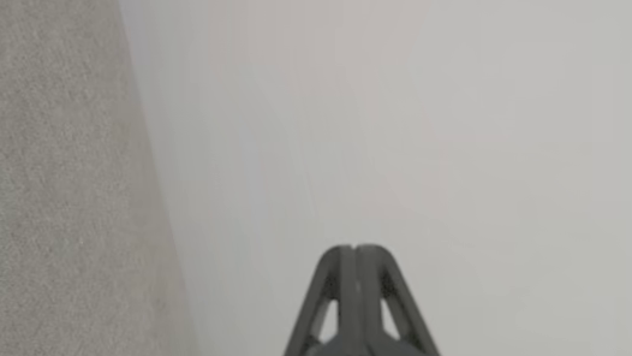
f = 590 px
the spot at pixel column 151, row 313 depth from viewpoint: 42 cm.
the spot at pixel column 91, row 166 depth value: 33 cm.
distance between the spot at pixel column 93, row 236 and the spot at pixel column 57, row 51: 10 cm.
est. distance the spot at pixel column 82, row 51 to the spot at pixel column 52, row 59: 4 cm.
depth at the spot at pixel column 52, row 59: 29 cm.
